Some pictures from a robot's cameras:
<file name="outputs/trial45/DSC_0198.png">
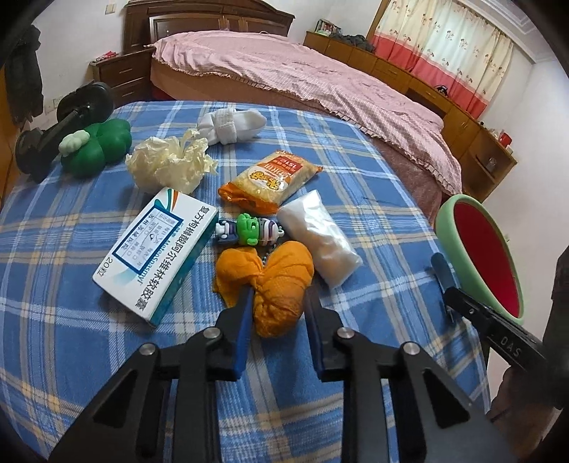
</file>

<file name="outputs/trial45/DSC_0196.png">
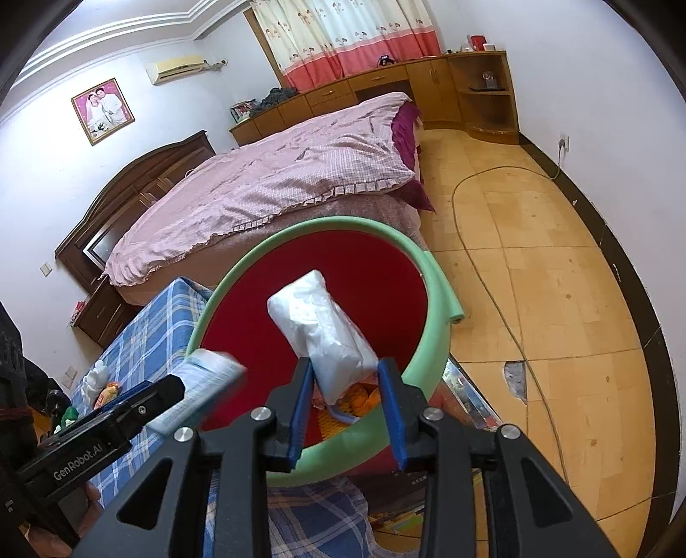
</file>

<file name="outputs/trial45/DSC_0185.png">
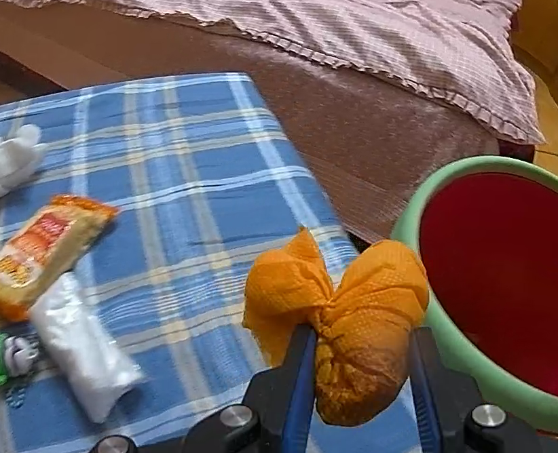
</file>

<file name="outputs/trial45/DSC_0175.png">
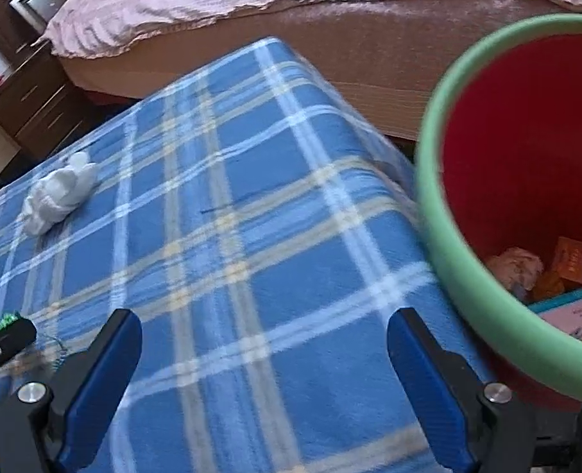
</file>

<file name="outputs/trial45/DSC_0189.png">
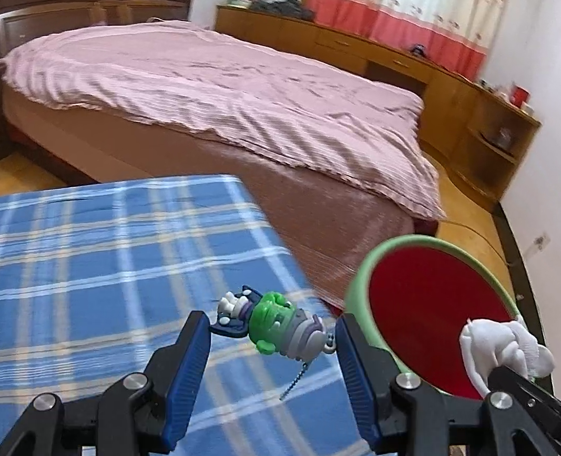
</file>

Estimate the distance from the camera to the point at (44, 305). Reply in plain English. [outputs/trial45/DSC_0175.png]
Depth: 258 mm.
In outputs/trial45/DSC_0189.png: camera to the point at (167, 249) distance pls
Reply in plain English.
319 mm, roughly.
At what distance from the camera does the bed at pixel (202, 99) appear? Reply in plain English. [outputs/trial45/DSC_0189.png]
Roughly 898 mm.
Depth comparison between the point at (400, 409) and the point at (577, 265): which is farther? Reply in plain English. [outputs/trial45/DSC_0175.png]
The point at (577, 265) is the farther one.
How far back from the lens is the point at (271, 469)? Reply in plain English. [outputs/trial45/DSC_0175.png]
It's 146 mm away.
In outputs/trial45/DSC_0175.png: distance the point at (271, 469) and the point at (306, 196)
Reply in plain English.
Somewhere around 147 mm.
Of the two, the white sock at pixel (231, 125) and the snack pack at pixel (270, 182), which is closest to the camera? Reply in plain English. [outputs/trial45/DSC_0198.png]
It's the snack pack.
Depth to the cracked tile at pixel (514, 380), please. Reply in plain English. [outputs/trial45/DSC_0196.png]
Roughly 589 mm.
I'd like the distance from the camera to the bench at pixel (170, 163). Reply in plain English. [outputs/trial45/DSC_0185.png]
About 308 mm.
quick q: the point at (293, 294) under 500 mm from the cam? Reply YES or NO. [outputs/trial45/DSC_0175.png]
YES
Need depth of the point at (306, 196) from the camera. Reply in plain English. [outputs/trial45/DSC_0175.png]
It's about 227 mm away.
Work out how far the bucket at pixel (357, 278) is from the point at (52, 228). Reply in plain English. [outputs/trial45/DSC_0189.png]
Around 339 mm.
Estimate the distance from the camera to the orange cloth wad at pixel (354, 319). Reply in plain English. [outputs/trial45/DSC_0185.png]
Estimated at 111 mm.
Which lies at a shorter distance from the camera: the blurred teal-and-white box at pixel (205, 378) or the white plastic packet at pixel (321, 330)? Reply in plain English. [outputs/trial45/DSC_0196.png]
Pretty sure it's the white plastic packet.
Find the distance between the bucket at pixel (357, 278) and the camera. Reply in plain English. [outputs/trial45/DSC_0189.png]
Looks like 324 mm.
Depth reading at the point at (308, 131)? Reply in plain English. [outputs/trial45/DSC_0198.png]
The camera is 290 mm from the point at (308, 131).
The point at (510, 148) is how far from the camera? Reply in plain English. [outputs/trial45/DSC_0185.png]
The point at (510, 148) sits about 673 mm away.
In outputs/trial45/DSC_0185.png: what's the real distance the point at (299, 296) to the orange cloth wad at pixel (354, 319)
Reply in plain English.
Around 18 mm.
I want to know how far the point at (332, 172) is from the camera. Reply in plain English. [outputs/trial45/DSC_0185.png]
792 mm, roughly.
